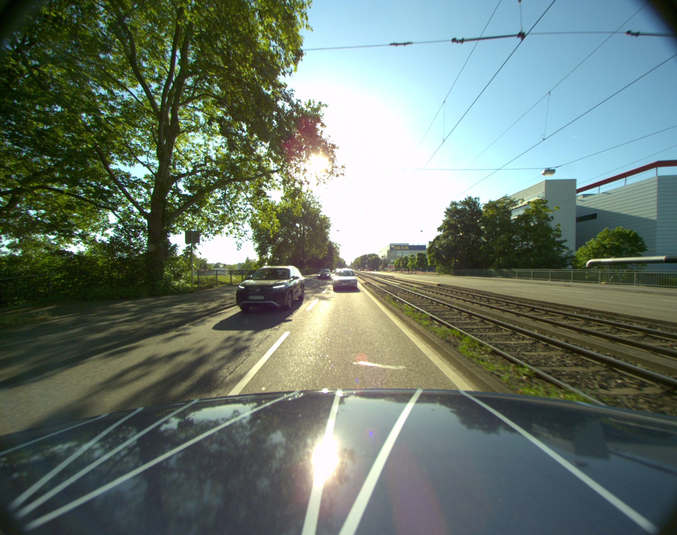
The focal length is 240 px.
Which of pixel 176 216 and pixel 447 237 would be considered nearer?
pixel 176 216

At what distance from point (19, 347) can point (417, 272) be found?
74.6 meters

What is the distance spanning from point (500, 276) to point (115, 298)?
41.4 metres

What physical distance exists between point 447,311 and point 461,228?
43720 millimetres

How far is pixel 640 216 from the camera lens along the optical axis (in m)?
54.9

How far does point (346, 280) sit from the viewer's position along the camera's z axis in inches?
695

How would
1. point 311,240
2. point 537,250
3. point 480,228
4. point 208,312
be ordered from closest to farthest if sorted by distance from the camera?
point 208,312
point 537,250
point 311,240
point 480,228

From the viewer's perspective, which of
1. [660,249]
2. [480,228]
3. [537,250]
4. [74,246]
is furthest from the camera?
[660,249]

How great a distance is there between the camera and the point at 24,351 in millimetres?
4556

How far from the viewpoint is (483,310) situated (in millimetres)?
9563

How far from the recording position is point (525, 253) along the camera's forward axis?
118 feet

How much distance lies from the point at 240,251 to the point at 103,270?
8.76 metres

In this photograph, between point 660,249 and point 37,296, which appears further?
point 660,249

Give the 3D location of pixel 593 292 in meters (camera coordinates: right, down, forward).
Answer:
(18.01, 1.60, 16.86)

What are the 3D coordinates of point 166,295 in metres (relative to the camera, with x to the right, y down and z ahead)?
(-8.39, 1.20, 11.51)

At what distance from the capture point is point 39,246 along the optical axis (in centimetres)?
1208

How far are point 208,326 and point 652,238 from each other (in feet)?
284

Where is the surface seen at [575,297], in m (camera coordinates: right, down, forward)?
(13.97, 1.63, 14.11)

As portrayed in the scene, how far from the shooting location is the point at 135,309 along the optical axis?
875cm

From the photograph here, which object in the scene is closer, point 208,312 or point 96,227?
point 208,312

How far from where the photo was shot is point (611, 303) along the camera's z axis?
11.9 m

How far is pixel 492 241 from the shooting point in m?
43.1

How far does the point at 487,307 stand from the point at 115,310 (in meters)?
15.2
